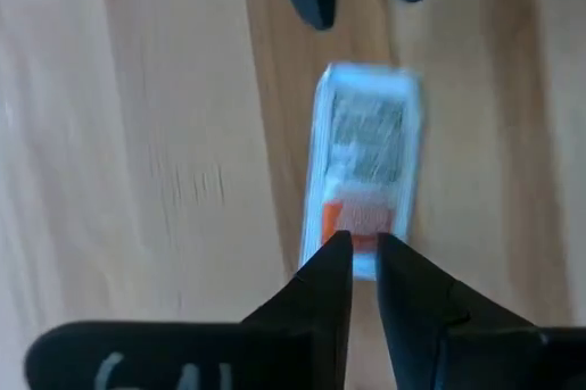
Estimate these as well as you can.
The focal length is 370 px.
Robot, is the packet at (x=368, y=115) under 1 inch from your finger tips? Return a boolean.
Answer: false
